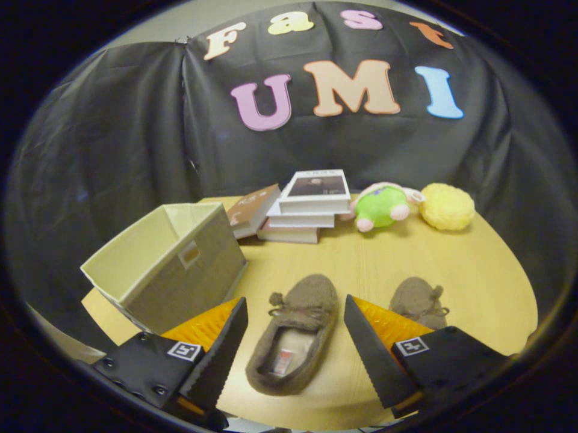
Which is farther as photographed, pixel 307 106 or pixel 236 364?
pixel 307 106

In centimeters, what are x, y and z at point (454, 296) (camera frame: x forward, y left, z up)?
(23.9, -30.6, -16.7)

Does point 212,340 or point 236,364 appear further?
point 236,364

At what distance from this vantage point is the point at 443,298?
0.808ft

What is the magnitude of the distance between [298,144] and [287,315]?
2.486ft

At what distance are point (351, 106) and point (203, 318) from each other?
0.830 m

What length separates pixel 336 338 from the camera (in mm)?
237

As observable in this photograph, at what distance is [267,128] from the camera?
79.0 centimetres

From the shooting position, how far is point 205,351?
66mm

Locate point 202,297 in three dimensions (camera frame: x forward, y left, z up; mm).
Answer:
(274, 142, -148)

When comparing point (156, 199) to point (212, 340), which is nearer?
point (212, 340)

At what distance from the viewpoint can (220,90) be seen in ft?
2.396

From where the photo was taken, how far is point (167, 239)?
16.52 inches

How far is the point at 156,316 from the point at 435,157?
0.960 meters

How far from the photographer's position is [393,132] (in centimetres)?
62.6

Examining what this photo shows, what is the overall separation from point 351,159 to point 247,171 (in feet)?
1.589

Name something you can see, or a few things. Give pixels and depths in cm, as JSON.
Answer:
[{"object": "wooden table", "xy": [450, 259], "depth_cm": 31.8}, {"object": "green plush toy", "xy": [383, 207], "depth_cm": 42.8}, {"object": "storage box", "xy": [173, 270], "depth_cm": 22.0}, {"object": "yellow fluffy ball", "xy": [447, 207], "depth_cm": 38.2}]

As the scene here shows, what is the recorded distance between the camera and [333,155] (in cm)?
76.5
